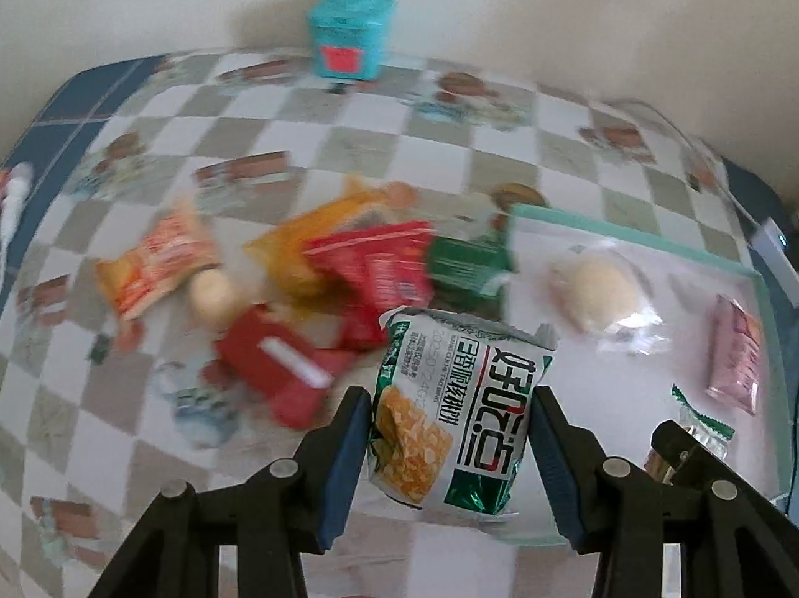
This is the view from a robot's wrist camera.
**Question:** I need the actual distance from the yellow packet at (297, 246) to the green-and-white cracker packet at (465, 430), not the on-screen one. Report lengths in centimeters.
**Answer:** 16.3

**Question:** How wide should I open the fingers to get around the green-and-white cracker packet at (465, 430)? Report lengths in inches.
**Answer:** 1.8

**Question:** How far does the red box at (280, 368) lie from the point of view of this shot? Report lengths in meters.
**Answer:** 0.194

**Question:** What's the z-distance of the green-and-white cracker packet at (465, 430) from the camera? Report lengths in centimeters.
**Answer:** 10.7

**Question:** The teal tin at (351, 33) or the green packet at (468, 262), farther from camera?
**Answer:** teal tin

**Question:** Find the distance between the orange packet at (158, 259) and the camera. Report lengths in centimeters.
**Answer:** 20.9

